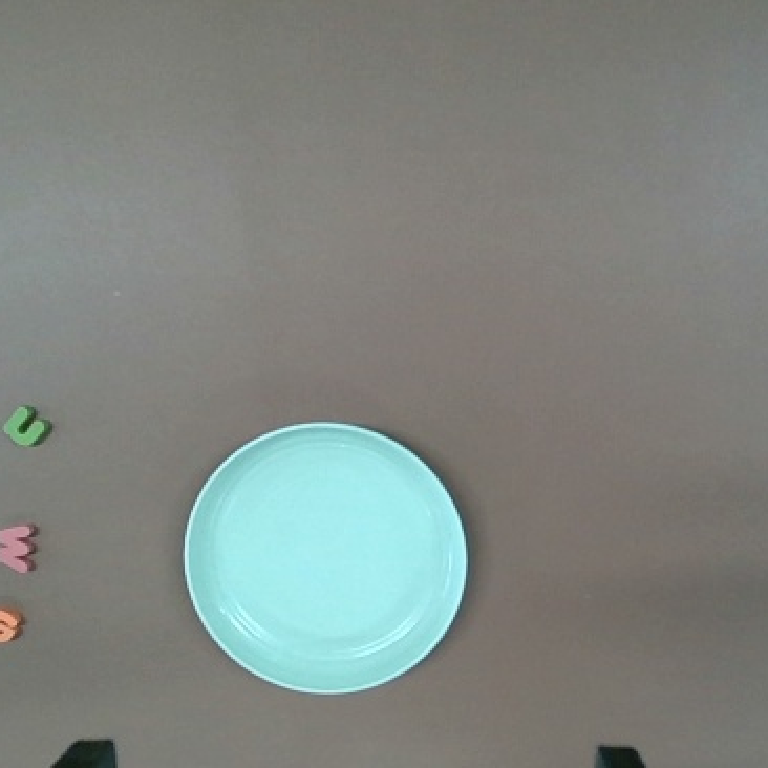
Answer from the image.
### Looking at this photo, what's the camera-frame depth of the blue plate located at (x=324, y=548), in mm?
approx. 591 mm

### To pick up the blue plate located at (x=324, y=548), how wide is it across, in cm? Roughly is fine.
approx. 20 cm

